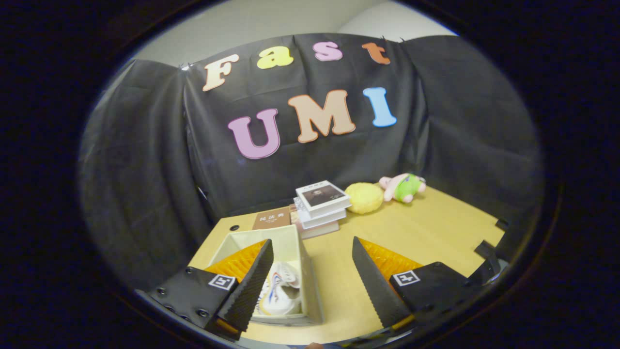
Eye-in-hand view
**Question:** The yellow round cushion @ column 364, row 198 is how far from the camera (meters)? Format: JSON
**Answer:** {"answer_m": 0.63}

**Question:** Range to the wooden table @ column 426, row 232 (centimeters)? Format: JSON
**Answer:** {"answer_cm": 43}

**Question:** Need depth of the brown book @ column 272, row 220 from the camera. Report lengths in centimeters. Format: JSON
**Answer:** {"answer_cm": 67}

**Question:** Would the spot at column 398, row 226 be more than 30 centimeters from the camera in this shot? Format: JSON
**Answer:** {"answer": true}

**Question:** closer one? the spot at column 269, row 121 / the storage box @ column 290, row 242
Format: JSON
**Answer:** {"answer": "storage box @ column 290, row 242"}

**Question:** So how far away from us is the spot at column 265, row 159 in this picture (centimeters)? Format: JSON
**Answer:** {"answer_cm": 97}

